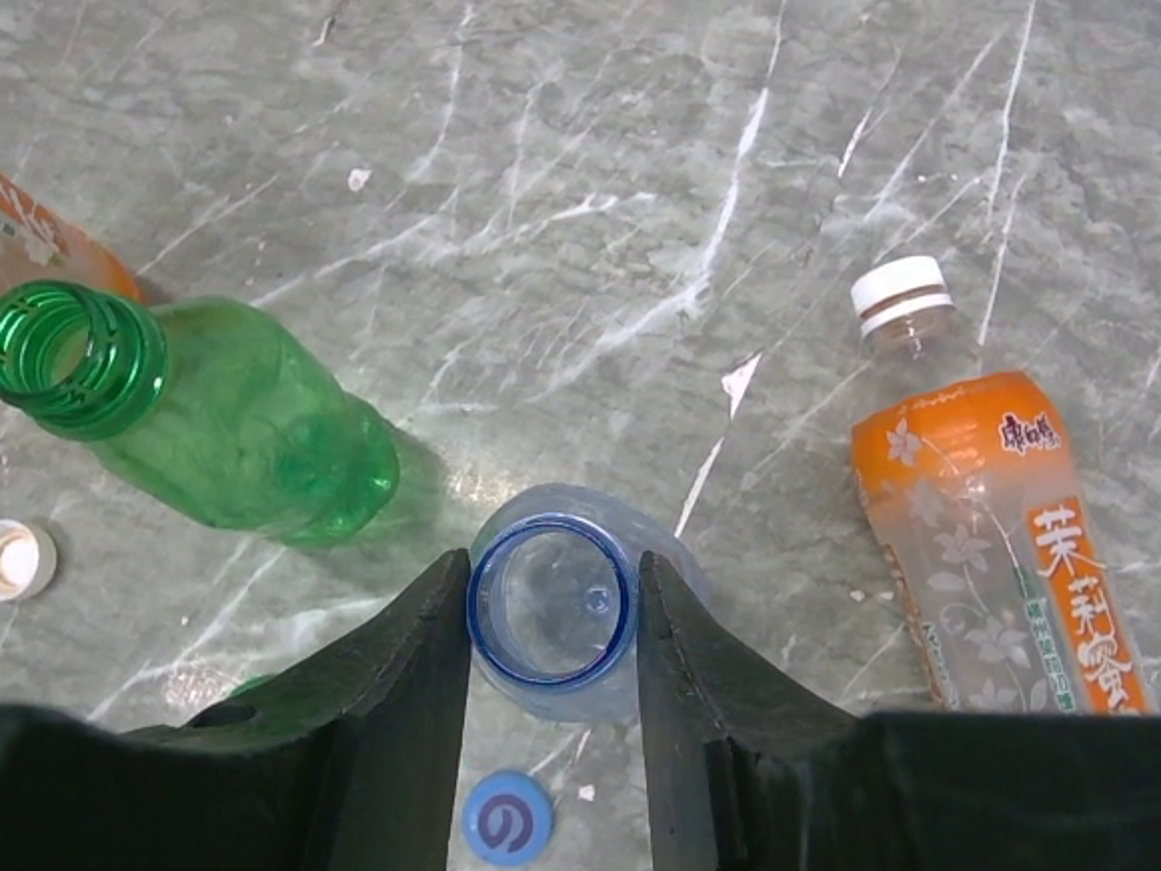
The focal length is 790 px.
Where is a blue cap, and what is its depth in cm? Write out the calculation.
Location: (507, 809)
Endpoints: (507, 771), (507, 865)
Apparent size = 865 - 771 = 94 px
Actual size ≈ 3.2 cm
Distance = focal length · actual size / apparent size = 790 · 3.2 / 94 = 26.9 cm
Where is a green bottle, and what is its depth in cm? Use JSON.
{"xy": [195, 399], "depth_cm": 17.7}
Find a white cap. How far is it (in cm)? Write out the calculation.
Location: (9, 555)
Endpoints: (9, 519), (9, 599)
Apparent size = 599 - 519 = 80 px
Actual size ≈ 3.1 cm
Distance = focal length · actual size / apparent size = 790 · 3.1 / 80 = 30.6 cm
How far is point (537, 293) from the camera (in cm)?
31.3
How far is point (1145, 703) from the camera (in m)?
0.228
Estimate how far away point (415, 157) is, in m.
0.325
